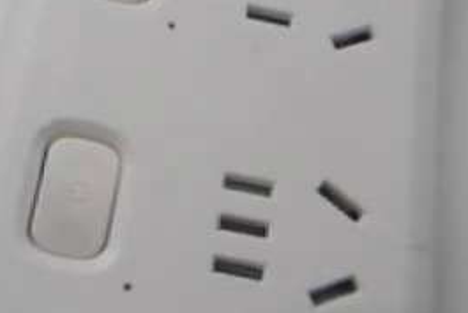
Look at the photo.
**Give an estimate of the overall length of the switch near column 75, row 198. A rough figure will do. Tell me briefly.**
My estimate is 2 cm.

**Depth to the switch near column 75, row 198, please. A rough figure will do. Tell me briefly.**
Maybe 12 cm.

